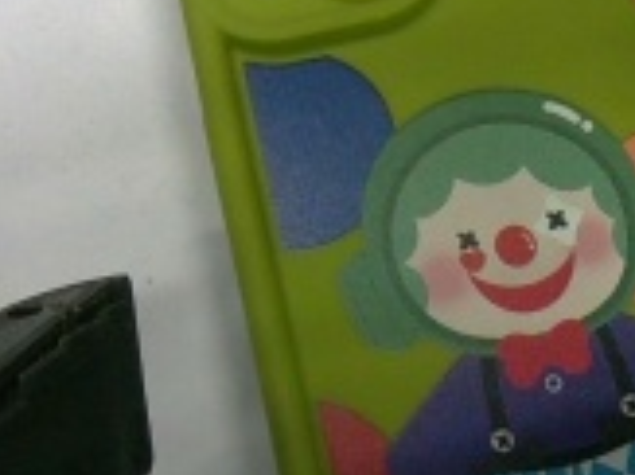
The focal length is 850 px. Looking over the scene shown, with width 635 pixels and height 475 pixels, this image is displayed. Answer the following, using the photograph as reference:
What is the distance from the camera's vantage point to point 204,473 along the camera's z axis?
0.125m

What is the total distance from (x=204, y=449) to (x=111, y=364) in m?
0.041

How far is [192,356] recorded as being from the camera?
13.0 cm

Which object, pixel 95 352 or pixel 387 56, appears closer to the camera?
pixel 95 352

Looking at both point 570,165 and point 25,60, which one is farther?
point 25,60

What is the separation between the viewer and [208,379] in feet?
0.422

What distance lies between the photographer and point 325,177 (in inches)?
4.90

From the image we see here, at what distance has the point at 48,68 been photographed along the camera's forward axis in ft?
0.484

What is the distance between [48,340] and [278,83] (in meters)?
0.060

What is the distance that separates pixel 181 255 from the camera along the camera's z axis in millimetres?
135

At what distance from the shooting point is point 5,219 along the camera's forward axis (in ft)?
0.462

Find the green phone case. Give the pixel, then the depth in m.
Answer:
(535, 297), 0.114 m

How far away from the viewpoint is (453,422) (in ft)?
0.364

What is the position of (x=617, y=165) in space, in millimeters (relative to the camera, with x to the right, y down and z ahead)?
(43, -11, 118)

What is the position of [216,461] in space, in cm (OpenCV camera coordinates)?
(-1.4, 3.2, 12.5)

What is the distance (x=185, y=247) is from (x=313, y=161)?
0.025 m

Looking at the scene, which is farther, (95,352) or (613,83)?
(613,83)
